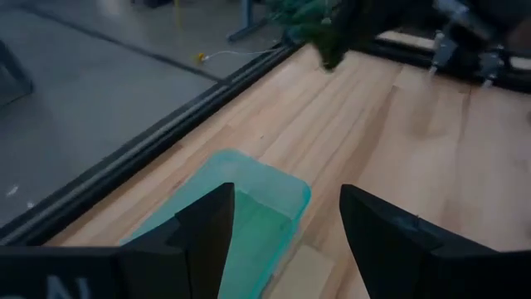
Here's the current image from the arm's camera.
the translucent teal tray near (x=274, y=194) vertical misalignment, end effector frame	down by 11 centimeters
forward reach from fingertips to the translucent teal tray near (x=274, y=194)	21 centimeters
